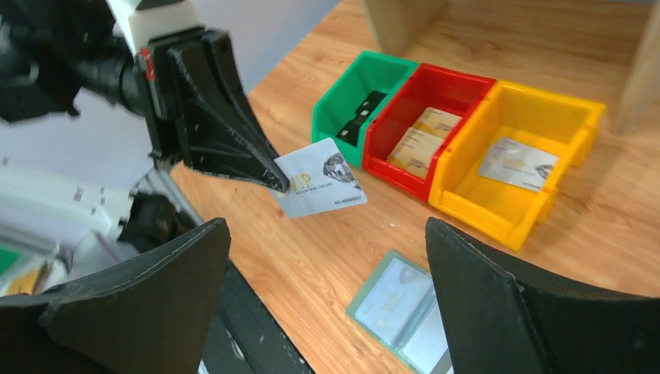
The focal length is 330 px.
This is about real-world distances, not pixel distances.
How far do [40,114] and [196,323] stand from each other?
0.280 meters

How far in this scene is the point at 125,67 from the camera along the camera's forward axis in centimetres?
24.8

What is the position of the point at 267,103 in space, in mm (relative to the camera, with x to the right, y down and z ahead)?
(-133, -184, 751)

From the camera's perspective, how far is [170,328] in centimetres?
9.3

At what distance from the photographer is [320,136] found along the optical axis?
1.869 ft

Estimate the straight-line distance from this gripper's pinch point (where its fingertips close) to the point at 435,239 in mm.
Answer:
52

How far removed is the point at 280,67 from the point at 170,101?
627mm

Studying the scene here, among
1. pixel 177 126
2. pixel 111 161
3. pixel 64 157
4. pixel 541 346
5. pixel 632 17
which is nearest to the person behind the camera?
pixel 541 346

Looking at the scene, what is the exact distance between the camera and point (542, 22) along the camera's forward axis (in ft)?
1.795

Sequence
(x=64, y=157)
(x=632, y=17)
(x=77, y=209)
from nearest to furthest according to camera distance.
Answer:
(x=77, y=209), (x=632, y=17), (x=64, y=157)

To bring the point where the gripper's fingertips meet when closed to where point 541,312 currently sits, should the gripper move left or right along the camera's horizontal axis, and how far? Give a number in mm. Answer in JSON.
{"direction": "right", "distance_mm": 49}

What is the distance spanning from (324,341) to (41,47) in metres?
0.417

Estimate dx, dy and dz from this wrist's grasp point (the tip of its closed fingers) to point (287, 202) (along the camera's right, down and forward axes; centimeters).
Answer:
(-2.6, -0.4, 12.6)

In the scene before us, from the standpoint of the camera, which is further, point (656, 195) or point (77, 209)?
point (77, 209)

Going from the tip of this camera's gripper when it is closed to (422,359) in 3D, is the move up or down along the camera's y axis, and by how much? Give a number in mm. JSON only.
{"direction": "down", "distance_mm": 176}

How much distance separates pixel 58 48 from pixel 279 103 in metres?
0.506

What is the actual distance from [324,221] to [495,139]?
278 millimetres

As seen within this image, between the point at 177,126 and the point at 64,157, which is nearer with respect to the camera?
the point at 177,126

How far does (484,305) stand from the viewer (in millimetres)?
90

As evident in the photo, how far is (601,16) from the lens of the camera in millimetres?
506

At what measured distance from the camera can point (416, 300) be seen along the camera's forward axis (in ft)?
1.320

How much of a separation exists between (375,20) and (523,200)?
1.243 ft

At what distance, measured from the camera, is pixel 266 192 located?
613 millimetres

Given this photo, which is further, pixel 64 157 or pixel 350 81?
pixel 64 157

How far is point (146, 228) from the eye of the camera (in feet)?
1.617

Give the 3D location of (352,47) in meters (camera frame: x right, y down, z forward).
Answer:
(0.058, -0.300, 0.729)

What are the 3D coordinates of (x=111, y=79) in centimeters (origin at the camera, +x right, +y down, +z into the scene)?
(-16.3, -8.0, 25.1)
